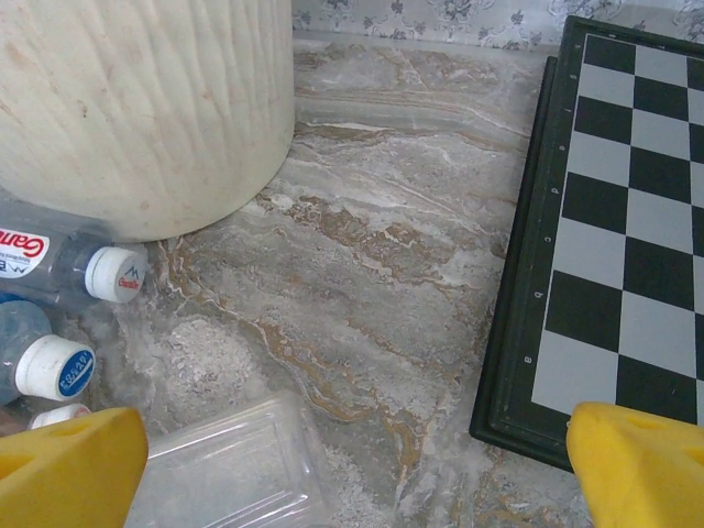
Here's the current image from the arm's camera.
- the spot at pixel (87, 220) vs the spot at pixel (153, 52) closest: spot at pixel (153, 52)
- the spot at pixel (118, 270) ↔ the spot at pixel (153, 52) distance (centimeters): 12
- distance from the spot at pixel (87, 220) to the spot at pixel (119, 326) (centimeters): 7
